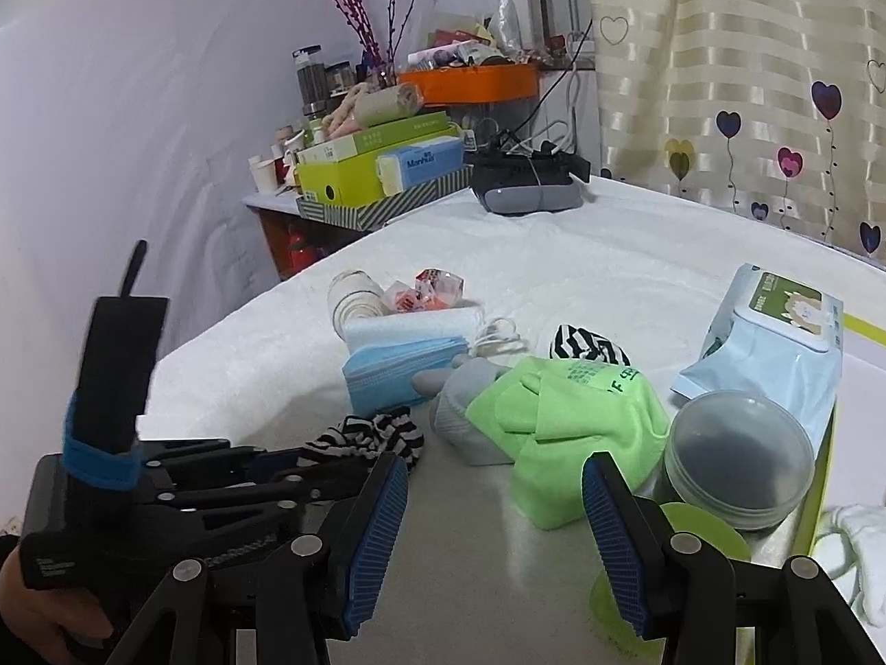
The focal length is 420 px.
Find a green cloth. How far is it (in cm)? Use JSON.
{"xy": [563, 425], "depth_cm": 18.7}
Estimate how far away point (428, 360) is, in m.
0.270
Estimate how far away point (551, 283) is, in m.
0.382
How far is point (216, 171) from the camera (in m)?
0.897
